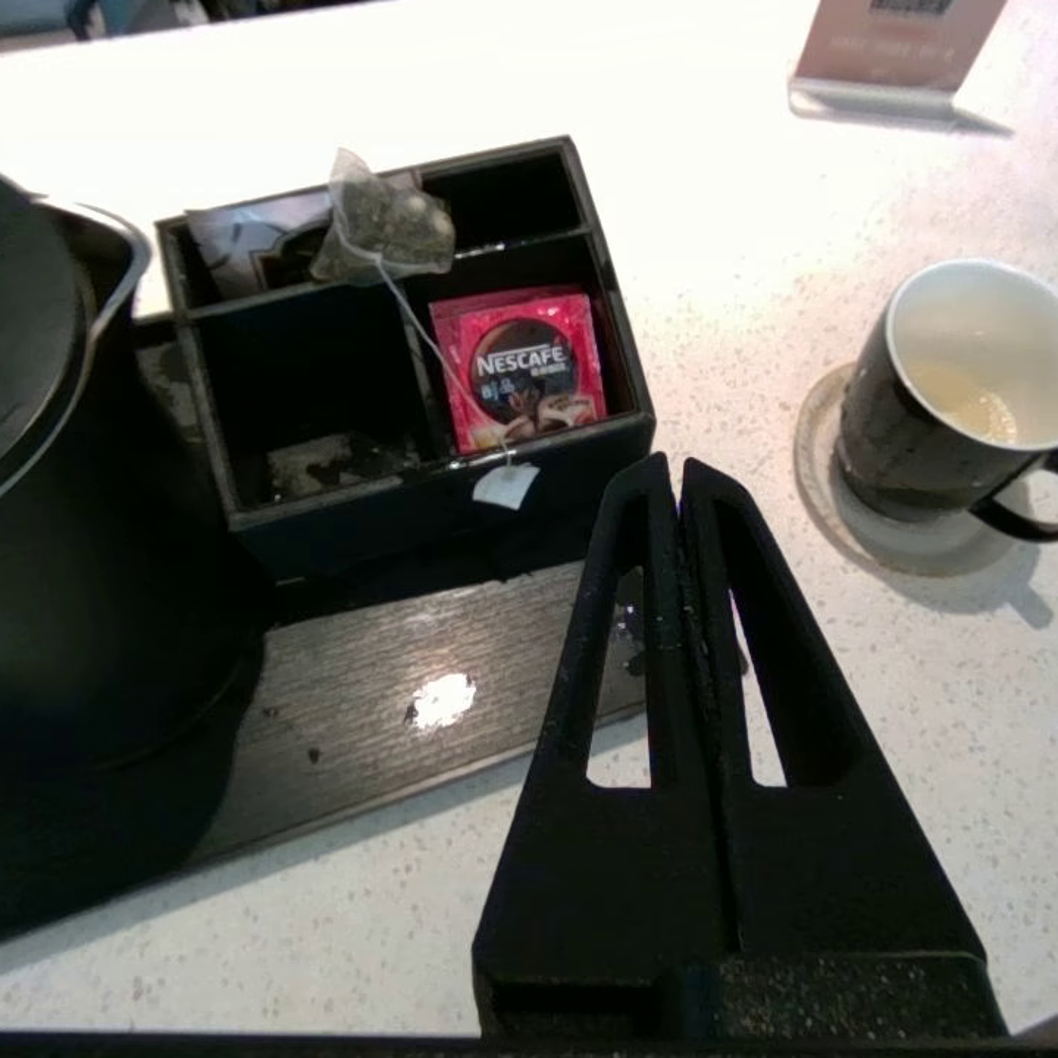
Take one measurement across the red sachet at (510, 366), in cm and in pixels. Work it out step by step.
True span ≈ 6.1 cm
Edge pixels: (445, 380), (595, 349)
Apparent span = √((595 - 445)² + (380 - 349)²) = 153 px
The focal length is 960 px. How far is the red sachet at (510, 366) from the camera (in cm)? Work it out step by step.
Distance = focal length · true span / apparent span = 960 · 6.1 / 153 = 38.3 cm
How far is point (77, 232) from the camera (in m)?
0.248
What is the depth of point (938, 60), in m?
0.534
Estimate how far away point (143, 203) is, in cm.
45.7
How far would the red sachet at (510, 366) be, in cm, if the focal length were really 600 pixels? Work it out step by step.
Distance = focal length · true span / apparent span = 600 · 6.1 / 153 = 23.9 cm
